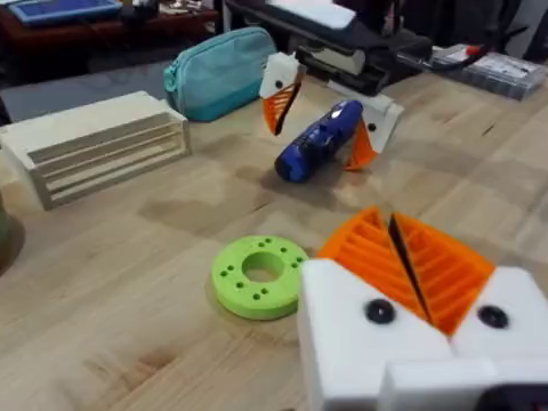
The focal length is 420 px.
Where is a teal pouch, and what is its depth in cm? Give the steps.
Location: (214, 74)
Edges: (205, 42), (237, 106)
Apparent size = sqrt((237 - 205)^2 + (106 - 42)^2) = 72 px
Actual size ≈ 10.3 cm
Distance = focal length * actual size / apparent size = 420 * 10.3 / 72 = 60.1 cm
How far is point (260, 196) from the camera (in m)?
0.48
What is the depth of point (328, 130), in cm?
53.4
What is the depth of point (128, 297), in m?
0.36
